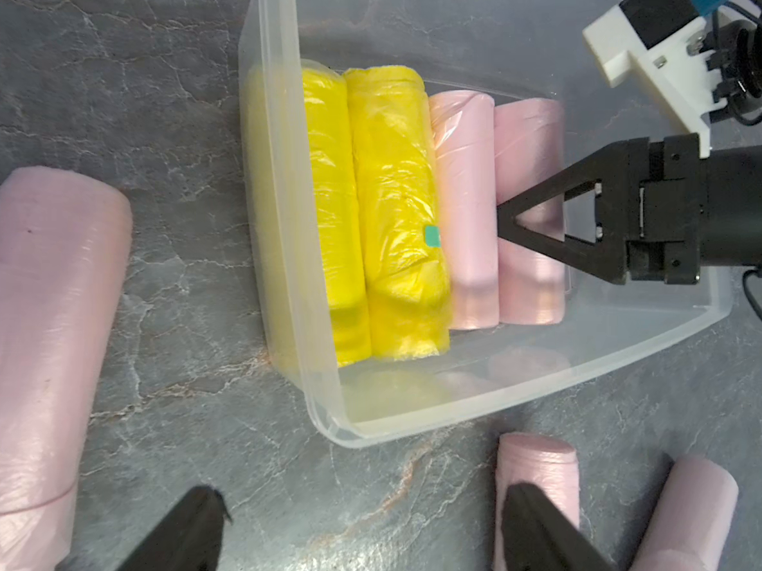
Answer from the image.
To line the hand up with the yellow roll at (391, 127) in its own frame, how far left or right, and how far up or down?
0.019 m to the right, then 0.046 m up

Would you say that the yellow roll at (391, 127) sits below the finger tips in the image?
No

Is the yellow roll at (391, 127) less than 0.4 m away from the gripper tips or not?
Yes

